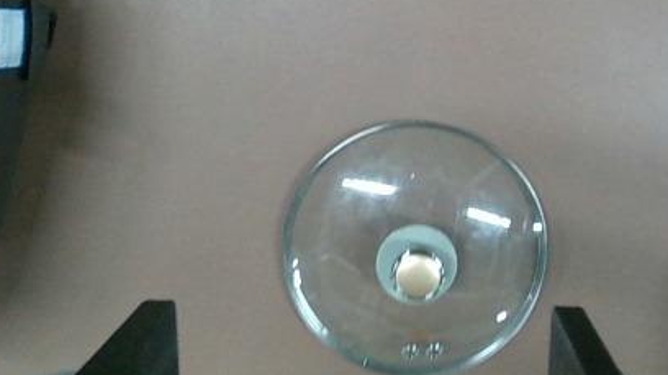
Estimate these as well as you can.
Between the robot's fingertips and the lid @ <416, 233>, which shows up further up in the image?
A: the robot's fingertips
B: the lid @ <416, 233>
B

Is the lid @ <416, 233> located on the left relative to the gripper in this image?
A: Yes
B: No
B

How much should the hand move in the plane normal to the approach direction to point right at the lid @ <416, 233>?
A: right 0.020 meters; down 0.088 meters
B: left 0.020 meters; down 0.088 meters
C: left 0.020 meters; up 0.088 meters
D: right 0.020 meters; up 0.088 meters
A

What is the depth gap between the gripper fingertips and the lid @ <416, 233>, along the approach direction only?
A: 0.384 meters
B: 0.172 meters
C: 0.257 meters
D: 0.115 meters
A

